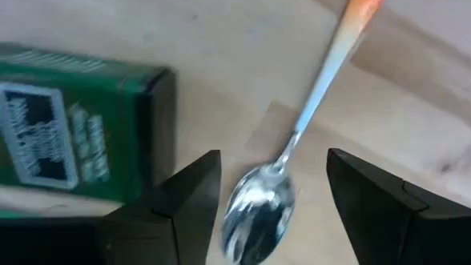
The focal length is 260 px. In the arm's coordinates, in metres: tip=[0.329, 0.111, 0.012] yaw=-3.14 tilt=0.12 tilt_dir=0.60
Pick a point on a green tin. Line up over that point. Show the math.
Green tin: at (73, 140)
Spot straight below the gripper: (280, 140)
Offset right in the picture ≈ -0.079 m
Offset up in the picture ≈ 0.013 m
Picture right, in the arm's axes = (cos(yaw), sin(yaw)) = (cos(-3.14), sin(-3.14)) = (-1.000, -0.002)
Picture up, in the arm's axes = (-sin(yaw), cos(yaw)) = (0.002, -1.000)
Move = offset right · picture right + offset up · picture up = -0.079 · (-1.000, -0.002) + 0.013 · (0.002, -1.000) = (0.079, -0.013) m
Target = tip + move = (0.329, 0.111) + (0.079, -0.013) = (0.408, 0.098) m
Distance to move = √(0.079² + (-0.013)²) = 0.080 m
Lined up before the move (within 0.02 m)? 0.080 ≥ 0.02, so no
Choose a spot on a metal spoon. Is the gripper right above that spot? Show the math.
Metal spoon: at (308, 113)
Spot straight below the gripper: (280, 140)
Offset right in the picture ≈ 0.012 m
Offset up in the picture ≈ 0.015 m
Picture right, in the arm's axes = (cos(yaw), sin(yaw)) = (cos(-3.14), sin(-3.14)) = (-1.000, -0.002)
Picture up, in the arm's axes = (-sin(yaw), cos(yaw)) = (0.002, -1.000)
Move = offset right · picture right + offset up · picture up = 0.012 · (-1.000, -0.002) + 0.015 · (0.002, -1.000) = (-0.012, -0.015) m
Target = tip + move = (0.329, 0.111) + (-0.012, -0.015) = (0.317, 0.096) m
Distance to move = √((-0.012)² + (-0.015)²) = 0.019 m
Lined up (within 0.02 m)? 0.019 < 0.02, so yes
